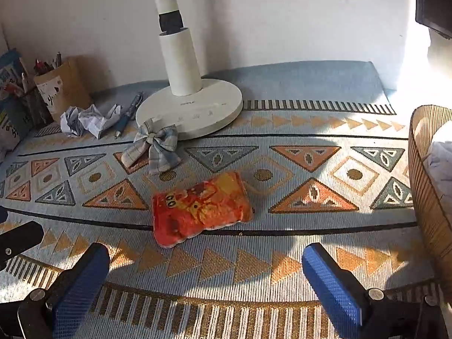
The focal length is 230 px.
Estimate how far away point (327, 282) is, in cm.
7.9
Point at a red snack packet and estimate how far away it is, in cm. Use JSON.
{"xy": [201, 207], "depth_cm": 18.4}
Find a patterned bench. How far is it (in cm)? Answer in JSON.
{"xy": [276, 325], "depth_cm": 12.8}
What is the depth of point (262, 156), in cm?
24.1
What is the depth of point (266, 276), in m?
0.155
